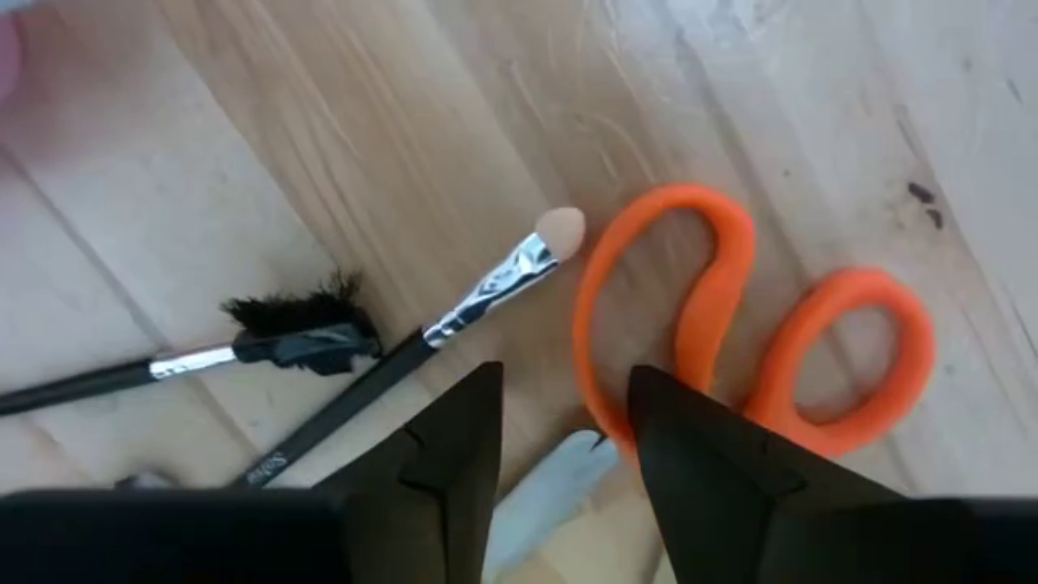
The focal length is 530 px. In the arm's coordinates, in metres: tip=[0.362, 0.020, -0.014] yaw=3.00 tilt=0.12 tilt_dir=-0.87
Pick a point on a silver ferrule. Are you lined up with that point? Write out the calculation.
Silver ferrule: at (531, 261)
Where the gripper would land: (572, 385)
Offset right in the picture ≈ -0.009 m
Offset up in the picture ≈ 0.026 m
Picture right, in the arm's axes = (cos(yaw), sin(yaw)) = (cos(3.00), sin(3.00)) = (-0.990, 0.141)
Picture up, in the arm's axes = (-sin(yaw), cos(yaw)) = (-0.141, -0.990)
Move = offset right · picture right + offset up · picture up = -0.009 · (-0.990, 0.141) + 0.026 · (-0.141, -0.990) = (0.005, -0.027) m
Target = tip + move = (0.362, 0.020) + (0.005, -0.027) = (0.367, -0.007) m
Length of the move = √(0.005² + (-0.027)²) = 0.027 m
Lined up (within 0.02 m)? 0.027 ≥ 0.02, so no
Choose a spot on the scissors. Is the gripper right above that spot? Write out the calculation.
Scissors: at (855, 289)
Where the gripper would land: (572, 385)
Offset right in the picture ≈ 0.051 m
Offset up in the picture ≈ 0.022 m
Picture right, in the arm's axes = (cos(yaw), sin(yaw)) = (cos(3.00), sin(3.00)) = (-0.990, 0.141)
Picture up, in the arm's axes = (-sin(yaw), cos(yaw)) = (-0.141, -0.990)
Move = offset right · picture right + offset up · picture up = 0.051 · (-0.990, 0.141) + 0.022 · (-0.141, -0.990) = (-0.054, -0.015) m
Target = tip + move = (0.362, 0.020) + (-0.054, -0.015) = (0.308, 0.005) m
Length of the move = √((-0.054)² + (-0.015)²) = 0.056 m
Lined up (within 0.02 m)? 0.056 ≥ 0.02, so no
